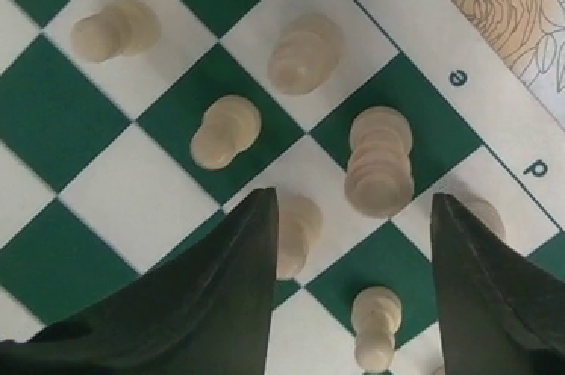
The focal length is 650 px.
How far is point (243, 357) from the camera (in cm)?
9.5
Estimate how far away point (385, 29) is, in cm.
18.4
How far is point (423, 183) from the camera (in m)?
0.196
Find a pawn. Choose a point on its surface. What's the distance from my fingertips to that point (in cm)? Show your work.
Where the fingertips would meet: at (357, 204), depth: about 14.9 cm
Pawn: at (379, 310), depth: about 19.7 cm
Ahead = object depth - fingertip depth = 19.7 - 14.9 = 4.8 cm
Right of the fingertips: about 0.6 cm
Down from the fingertips: about 3.8 cm
Total distance = sqrt(ahead^2 + right^2 + down^2) = sqrt(4.8^2 + 0.6^2 + 3.8^2) = 6.2 cm
